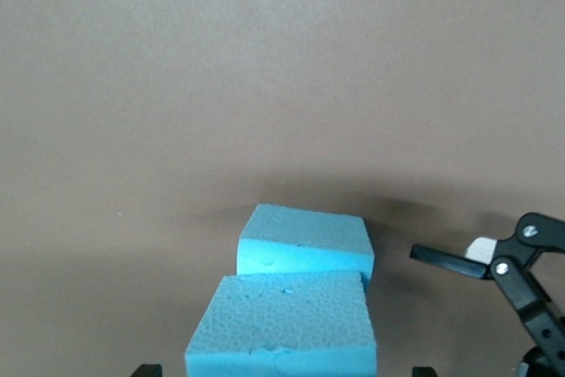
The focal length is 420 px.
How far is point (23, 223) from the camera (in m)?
0.24
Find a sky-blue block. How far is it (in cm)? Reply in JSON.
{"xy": [281, 355], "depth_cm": 12.1}
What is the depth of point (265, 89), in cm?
21.8
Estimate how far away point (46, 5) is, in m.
0.21
